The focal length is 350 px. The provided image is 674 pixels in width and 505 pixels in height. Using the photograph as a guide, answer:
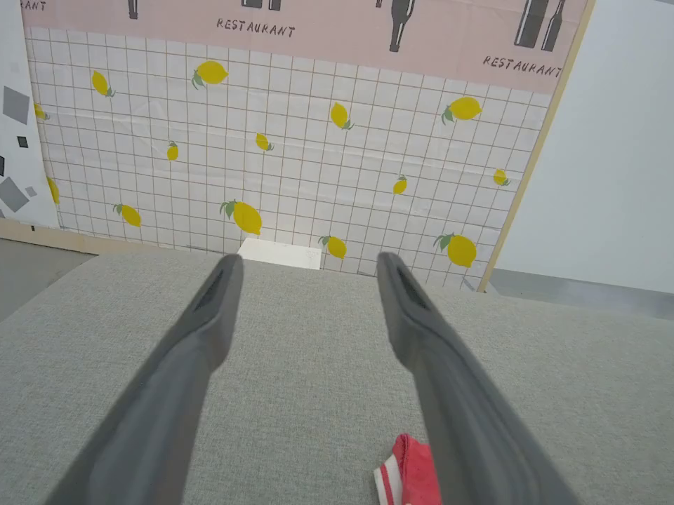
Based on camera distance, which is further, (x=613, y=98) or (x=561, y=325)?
(x=613, y=98)

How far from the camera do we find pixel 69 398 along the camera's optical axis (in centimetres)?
22.9

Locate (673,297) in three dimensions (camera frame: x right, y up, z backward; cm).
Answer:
(115.8, -15.4, -127.8)

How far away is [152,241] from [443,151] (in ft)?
2.731

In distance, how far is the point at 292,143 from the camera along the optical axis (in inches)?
32.88

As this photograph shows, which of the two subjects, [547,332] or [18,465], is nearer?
[18,465]

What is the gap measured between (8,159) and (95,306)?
904 millimetres

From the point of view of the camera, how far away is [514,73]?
77.6cm

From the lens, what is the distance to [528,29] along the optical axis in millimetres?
738

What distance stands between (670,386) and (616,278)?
1070 millimetres

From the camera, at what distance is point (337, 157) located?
0.853 metres

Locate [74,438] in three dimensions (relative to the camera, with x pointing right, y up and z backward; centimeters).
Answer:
(-17.2, -12.3, -20.6)

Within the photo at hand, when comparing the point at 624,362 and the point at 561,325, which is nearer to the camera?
the point at 624,362

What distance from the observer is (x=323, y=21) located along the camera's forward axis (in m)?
0.717

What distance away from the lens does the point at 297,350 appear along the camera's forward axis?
12.03 inches

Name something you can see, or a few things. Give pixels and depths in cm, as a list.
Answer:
- small white block [280,253]: 91.3 cm
- tiled lemon-pattern panel [296,139]: 83.1 cm
- garment [413,469]: 22.3 cm

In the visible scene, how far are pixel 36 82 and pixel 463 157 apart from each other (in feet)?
3.536

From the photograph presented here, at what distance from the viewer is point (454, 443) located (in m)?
0.065
